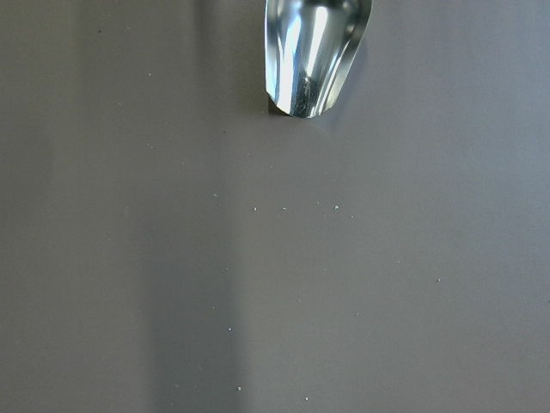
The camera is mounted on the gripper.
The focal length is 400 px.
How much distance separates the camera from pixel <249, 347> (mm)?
388
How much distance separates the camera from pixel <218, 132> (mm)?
399
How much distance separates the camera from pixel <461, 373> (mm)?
380
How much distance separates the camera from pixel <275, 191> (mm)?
395
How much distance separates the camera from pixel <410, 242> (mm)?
388
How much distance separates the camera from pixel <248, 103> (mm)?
400
